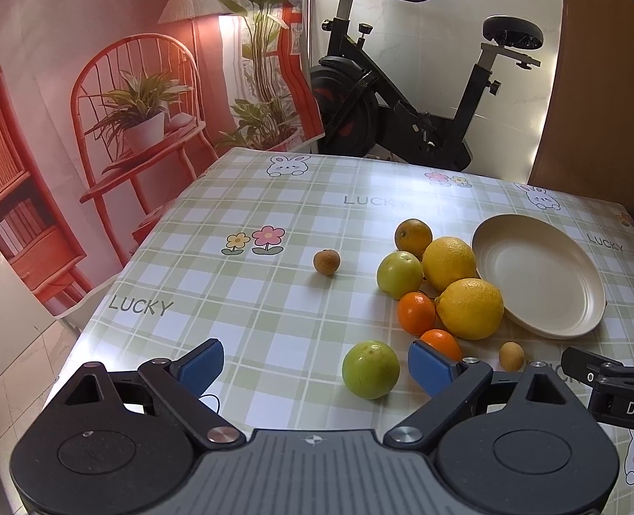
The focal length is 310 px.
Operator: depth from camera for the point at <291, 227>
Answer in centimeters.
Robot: Roughly 37.0 cm.
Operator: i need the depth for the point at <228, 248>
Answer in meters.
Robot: The depth is 0.345 m.
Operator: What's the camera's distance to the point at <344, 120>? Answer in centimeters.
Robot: Its depth is about 117.5 cm.
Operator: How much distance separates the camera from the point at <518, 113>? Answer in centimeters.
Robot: I'd estimate 92.9 cm.
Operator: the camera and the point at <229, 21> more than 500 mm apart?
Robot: yes
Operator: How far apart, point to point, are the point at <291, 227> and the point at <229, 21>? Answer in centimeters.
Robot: It comes to 76.0 cm.
